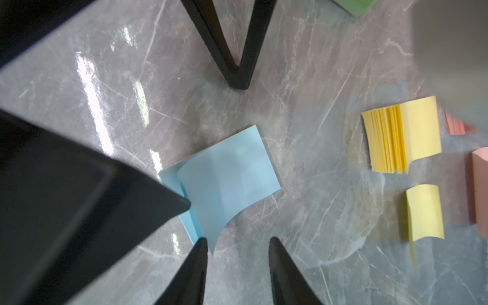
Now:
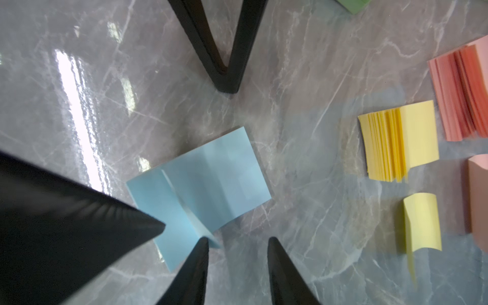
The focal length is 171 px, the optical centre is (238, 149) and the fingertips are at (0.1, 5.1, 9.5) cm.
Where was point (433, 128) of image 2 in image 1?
[436, 123]
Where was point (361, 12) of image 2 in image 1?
[363, 15]
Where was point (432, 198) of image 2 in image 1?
[434, 190]
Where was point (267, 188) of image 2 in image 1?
[276, 180]
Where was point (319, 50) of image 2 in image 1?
[324, 53]
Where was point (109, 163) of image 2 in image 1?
[141, 158]
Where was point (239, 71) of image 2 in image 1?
[249, 69]
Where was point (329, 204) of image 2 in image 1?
[334, 195]
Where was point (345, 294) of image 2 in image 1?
[350, 278]
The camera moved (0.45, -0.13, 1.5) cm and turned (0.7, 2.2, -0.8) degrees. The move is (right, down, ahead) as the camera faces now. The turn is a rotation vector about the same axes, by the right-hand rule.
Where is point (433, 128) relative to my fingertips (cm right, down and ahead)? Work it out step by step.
Match in image 1: (436, 123)
Lens distortion: small
Corrected for the turn = (436, 123) rotated by (-0.7, -2.2, 0.8) degrees = (421, 129)
Shift in x = 421 - 433 = -12 px
Pixels from centre = 421 - 238 = 183 px
Depth = (focal length × move right - pixels from centre × move ahead) / shift = (171 × 0.45 - 183 × 1.5) / (-12) = (76.95 - 274.5) / (-12) = -197.55 / (-12) = 16.5 cm
Right of the camera ≈ 18.9 cm
Down from the camera ≈ -1.8 cm
Offset = (right, down, depth) - fingertips = (18.9, -1.8, 16.5) - (0.1, 5.1, 9.5) = (18.8, -6.9, 7.0) cm
Between the fingers? no
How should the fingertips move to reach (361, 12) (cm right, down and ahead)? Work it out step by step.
Match in image 1: (363, 15)
Lens distortion: small
Corrected for the turn = (363, 15) rotated by (-0.7, -2.2, 0.8) degrees = (354, 23)
Shift in y = 23 - 12 = 11 px
Pixels from centre = 23 - 149 = -126 px
Depth = (focal length × move down - pixels from centre × move ahead) / shift = (171 × (-0.13) - (-126) × 1.5) / 11 = (-22.23 - (-189)) / 11 = 166.77 / 11 = 15.2 cm
Right of the camera ≈ 10.9 cm
Down from the camera ≈ -11.3 cm
Offset = (right, down, depth) - fingertips = (10.9, -11.3, 15.2) - (0.1, 5.1, 9.5) = (10.8, -16.4, 5.7) cm
Between the fingers? no
